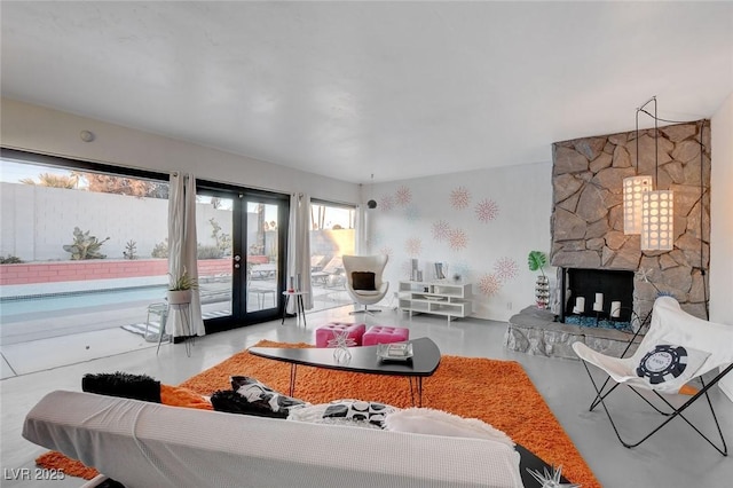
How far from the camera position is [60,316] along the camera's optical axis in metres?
3.79

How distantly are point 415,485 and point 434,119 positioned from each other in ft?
11.1

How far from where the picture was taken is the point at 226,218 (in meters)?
4.97

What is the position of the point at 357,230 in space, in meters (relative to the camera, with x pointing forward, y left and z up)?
(7.23, 0.19, 0.29)

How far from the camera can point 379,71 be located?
2.51 meters

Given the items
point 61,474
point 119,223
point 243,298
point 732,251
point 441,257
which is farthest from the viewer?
point 441,257

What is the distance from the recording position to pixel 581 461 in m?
1.95

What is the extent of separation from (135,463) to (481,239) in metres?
5.59

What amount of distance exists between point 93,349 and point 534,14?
5.14 metres

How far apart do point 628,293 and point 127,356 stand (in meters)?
5.90

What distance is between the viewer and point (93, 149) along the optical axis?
11.6 feet

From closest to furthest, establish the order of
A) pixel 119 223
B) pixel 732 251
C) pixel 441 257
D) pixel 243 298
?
pixel 732 251
pixel 119 223
pixel 243 298
pixel 441 257

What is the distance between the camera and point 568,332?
148 inches

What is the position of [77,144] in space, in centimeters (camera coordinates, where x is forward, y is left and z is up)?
(343, 298, 102)

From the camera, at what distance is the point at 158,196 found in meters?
4.29

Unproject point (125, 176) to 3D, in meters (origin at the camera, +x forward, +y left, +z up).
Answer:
(3.92, 2.84, 0.79)

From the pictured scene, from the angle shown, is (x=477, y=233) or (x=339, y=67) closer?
(x=339, y=67)

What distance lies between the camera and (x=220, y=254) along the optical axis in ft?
16.0

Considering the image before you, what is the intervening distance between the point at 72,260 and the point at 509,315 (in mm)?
5997

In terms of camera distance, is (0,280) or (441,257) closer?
(0,280)

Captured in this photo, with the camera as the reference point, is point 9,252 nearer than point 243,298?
Yes

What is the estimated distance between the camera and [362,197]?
24.0 feet

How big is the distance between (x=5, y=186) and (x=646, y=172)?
260 inches
